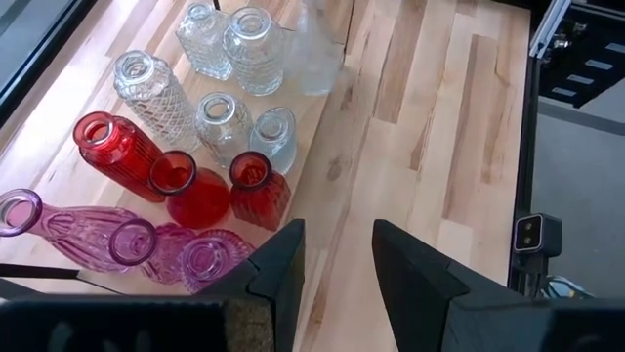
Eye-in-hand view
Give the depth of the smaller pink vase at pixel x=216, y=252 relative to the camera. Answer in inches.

9.5

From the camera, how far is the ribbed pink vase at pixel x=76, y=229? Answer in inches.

10.6

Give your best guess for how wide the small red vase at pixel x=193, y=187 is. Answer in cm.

5.6

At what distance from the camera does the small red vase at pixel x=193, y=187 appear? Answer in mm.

303

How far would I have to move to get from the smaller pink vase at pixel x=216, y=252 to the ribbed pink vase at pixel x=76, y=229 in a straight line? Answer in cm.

13.3

